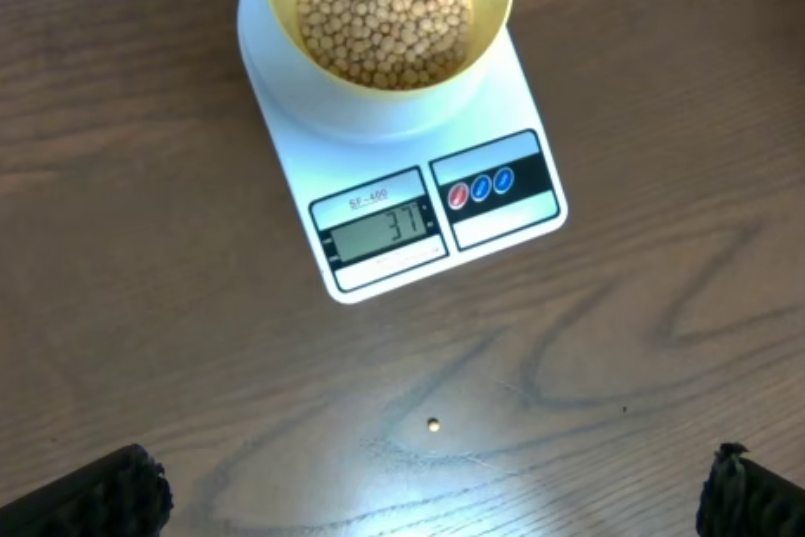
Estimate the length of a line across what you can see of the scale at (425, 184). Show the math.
Real size: about 15.1 cm
Edges: (277, 149), (518, 62)
Apparent size = sqrt((518 - 277)^2 + (149 - 62)^2) = 256 px
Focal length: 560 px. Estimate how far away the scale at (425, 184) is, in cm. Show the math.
Distance from the camera = focal length * real size / apparent size = 560 * 15.1 / 256 = 33.0 cm
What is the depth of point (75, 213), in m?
0.323
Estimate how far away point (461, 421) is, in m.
0.346
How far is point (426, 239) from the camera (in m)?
0.331
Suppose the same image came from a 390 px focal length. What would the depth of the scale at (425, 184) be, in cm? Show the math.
Distance from the camera = focal length * real size / apparent size = 390 * 15.1 / 256 = 23.0 cm
